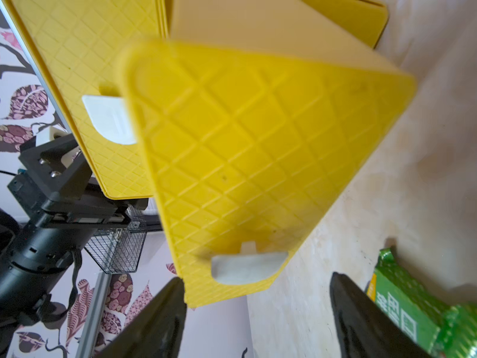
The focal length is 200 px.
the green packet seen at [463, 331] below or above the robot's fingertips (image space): below
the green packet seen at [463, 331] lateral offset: 9 centimetres right
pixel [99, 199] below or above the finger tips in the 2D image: above
